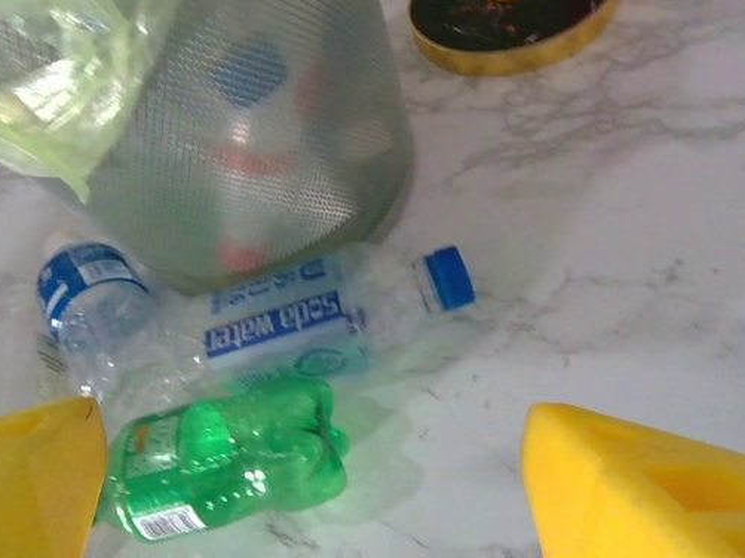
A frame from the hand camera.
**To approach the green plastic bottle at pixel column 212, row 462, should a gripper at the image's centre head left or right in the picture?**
Left

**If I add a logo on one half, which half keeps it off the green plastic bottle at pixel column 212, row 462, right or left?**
Right

